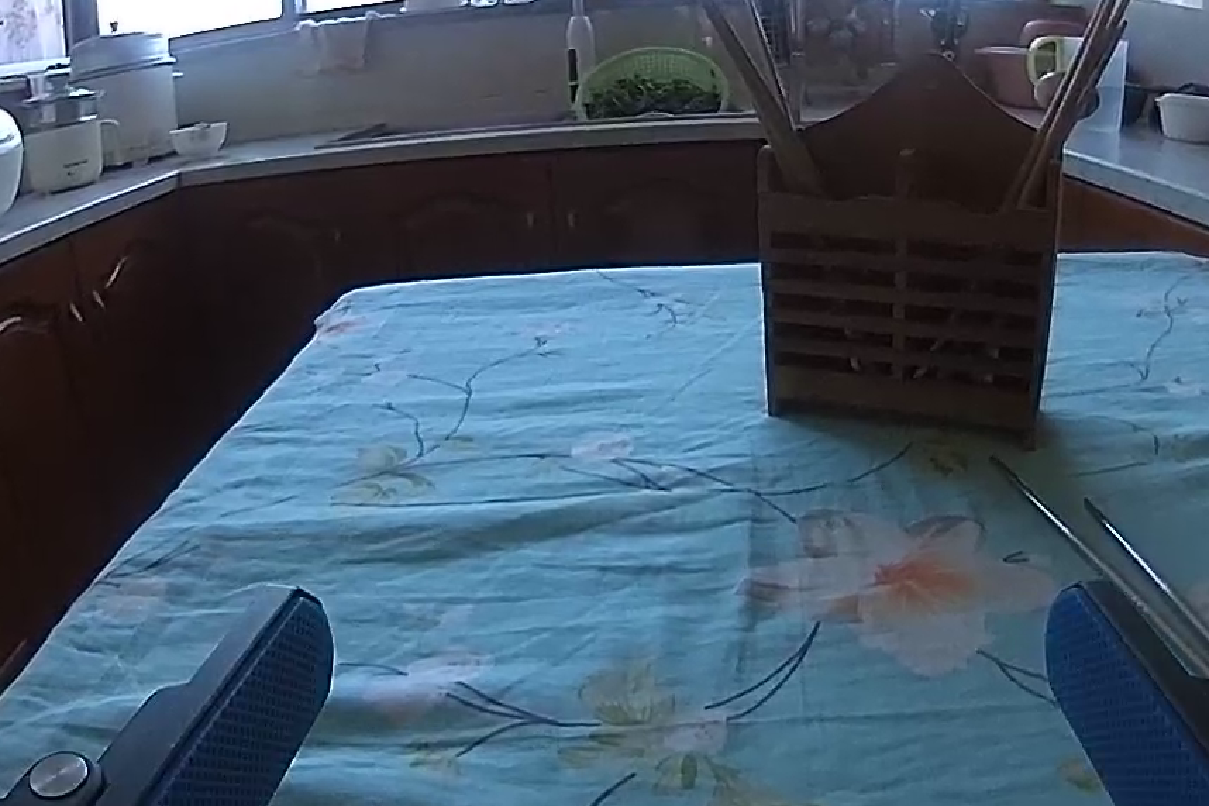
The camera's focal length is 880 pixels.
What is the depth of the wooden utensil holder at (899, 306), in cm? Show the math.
Physical size ≈ 15.5 cm
Edge pixels: (762, 286), (1052, 304)
Size in pixels = √((1052 − 762)² + (304 − 286)²) = 291 px
Depth = focal length × physical size / size in pixels = 880 × 15.5 / 291 = 46.9 cm
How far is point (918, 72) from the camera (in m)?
0.465
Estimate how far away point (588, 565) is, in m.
0.356
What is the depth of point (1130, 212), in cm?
86.7
